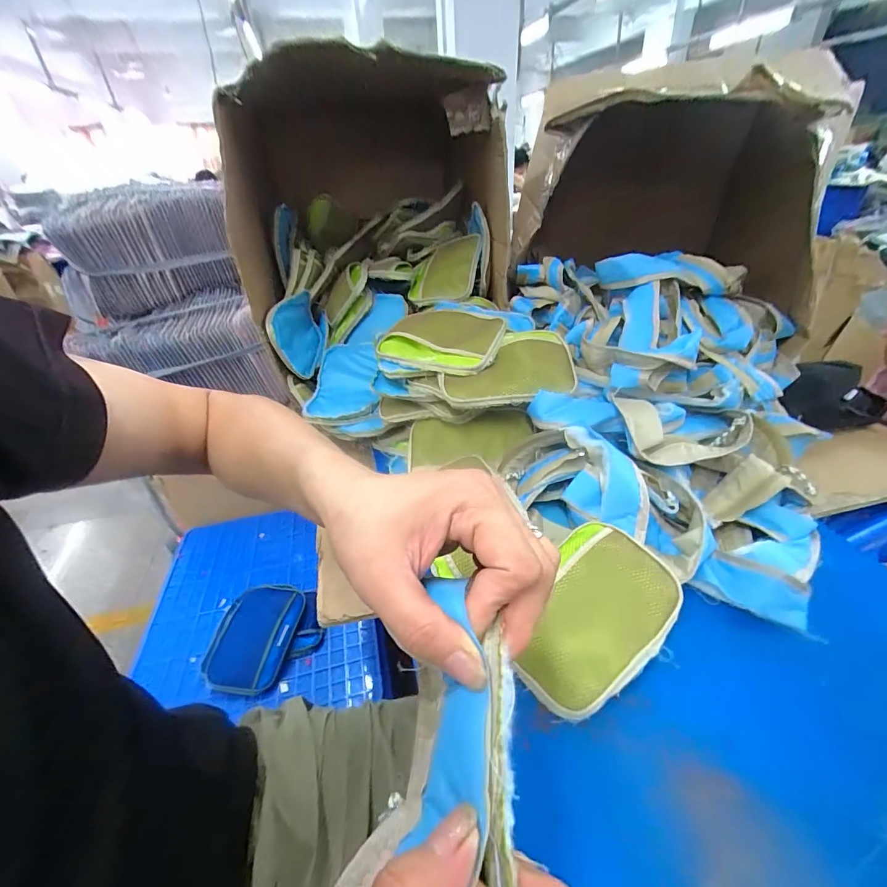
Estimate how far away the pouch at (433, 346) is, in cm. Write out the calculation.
Edges: (382, 336), (498, 349)
Physical span ~ 18.6 cm
Apparent span = sqrt((498 - 382)**2 + (349 - 336)**2) = 117 px
Focal length ~ 410 px
Depth = focal length * physical span / apparent span = 410 * 18.6 / 117 = 65.2 cm
